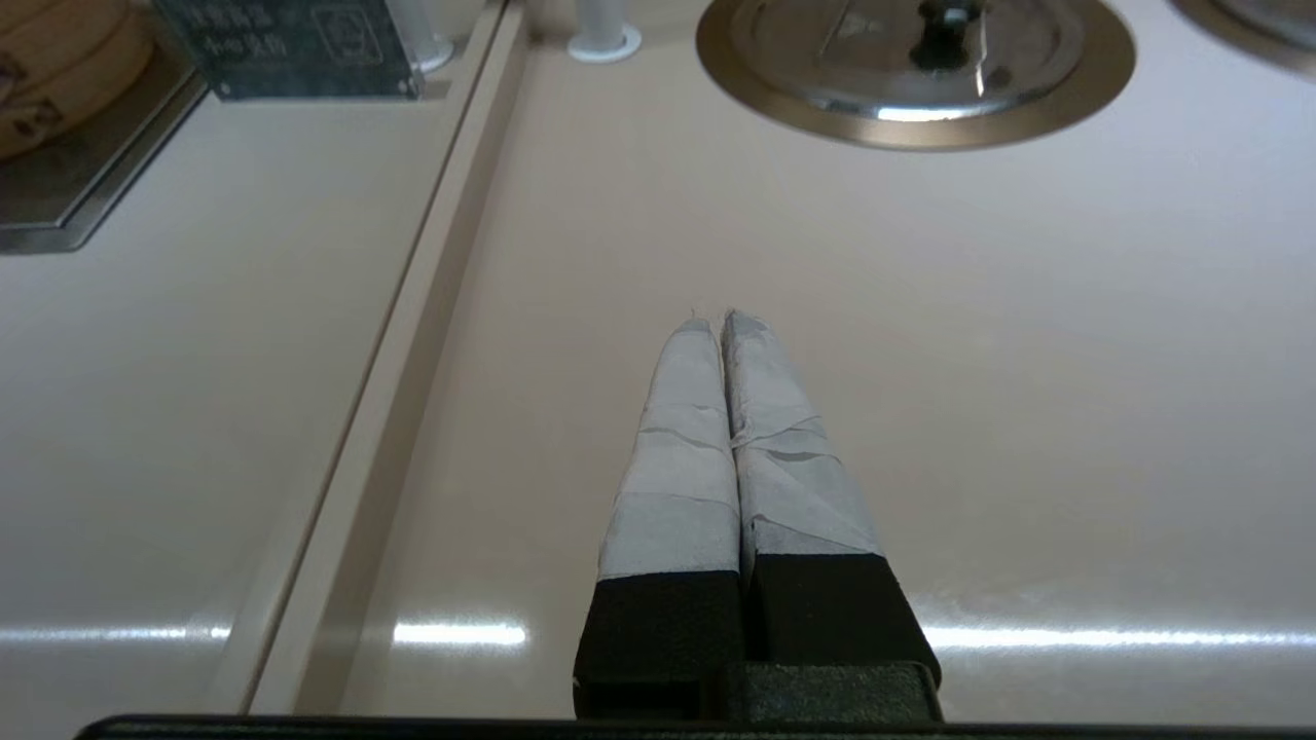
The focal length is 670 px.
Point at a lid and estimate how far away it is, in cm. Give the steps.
Pixel: (853, 50)
Edge pixels: (743, 60), (1080, 60)
Span in pixels = 1080 - 743 = 337 px
Actual span ~ 22.3 cm
Distance = focal length * actual span / span in pixels = 670 * 22.3 / 337 = 44.3 cm
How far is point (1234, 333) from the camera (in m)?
0.297
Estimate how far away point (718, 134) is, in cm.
42.7
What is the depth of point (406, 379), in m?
0.283
